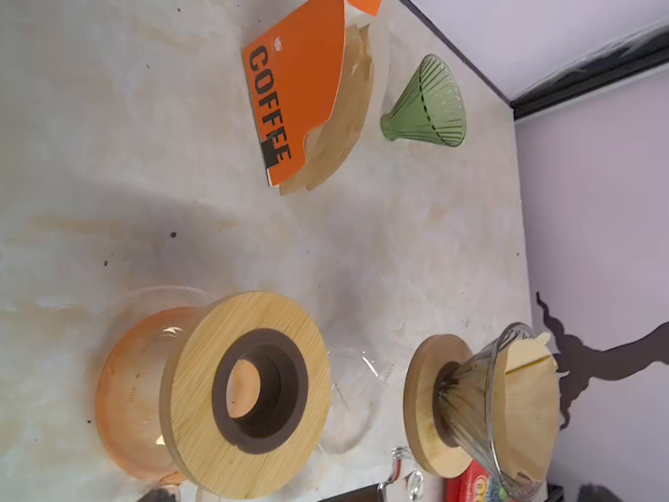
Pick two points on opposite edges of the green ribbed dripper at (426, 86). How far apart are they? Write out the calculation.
Actual size ≈ 9.0 cm
Opposite edges: (421, 140), (430, 55)
Size in pixels = sqrt((430 - 421)^2 + (140 - 55)^2) = 85 px
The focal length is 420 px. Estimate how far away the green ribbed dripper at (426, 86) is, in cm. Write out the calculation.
Depth = focal length * actual size / size in pixels = 420 * 9.0 / 85 = 44.5 cm
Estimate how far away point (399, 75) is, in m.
0.548
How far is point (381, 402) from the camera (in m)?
0.447
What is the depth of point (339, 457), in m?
0.393
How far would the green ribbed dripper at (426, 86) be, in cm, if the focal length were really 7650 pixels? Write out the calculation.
Depth = focal length * actual size / size in pixels = 7650 * 9.0 / 85 = 810.0 cm
